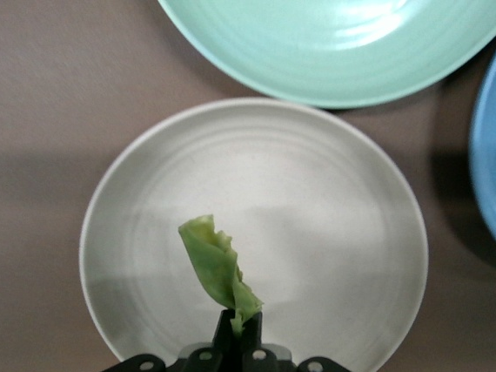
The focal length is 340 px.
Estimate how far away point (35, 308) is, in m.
0.224
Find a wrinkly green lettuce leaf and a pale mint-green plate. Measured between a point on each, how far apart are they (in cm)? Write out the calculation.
Wrinkly green lettuce leaf: pixel (213, 259), depth ≈ 13.7 cm
Pale mint-green plate: pixel (333, 54), depth ≈ 17.3 cm
Gap in the image plane ≈ 11.5 cm
Depth gap = 17.3 − 13.7 = 3.6 cm
Total distance = √(gap in the image plane² + depth gap²) = √(11.5² + 3.6²) = 12.1 cm
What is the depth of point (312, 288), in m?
0.214
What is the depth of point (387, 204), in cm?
18.7
